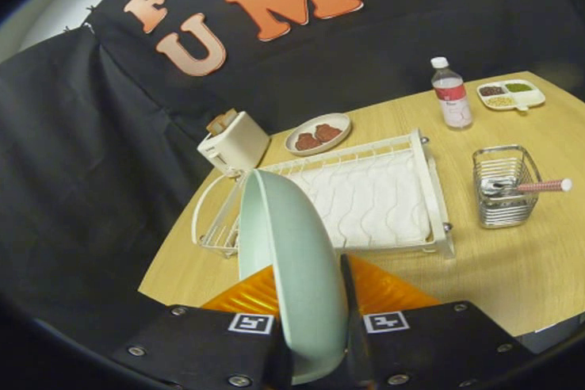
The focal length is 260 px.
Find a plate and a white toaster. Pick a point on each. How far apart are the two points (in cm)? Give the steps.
Plate: pixel (334, 120), depth ~ 73.3 cm
White toaster: pixel (231, 149), depth ~ 67.8 cm
Offset in the image plane ~ 29.8 cm
Depth offset = 73.3 - 67.8 = 5.5 cm
Distance = sqrt(offset in the image plane**2 + depth offset**2) = sqrt(29.8**2 + 5.5**2) = 30.3 cm
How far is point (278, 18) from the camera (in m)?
0.632
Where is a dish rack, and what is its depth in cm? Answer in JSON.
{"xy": [369, 183], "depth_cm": 47.4}
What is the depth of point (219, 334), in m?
0.063
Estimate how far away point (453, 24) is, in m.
0.533
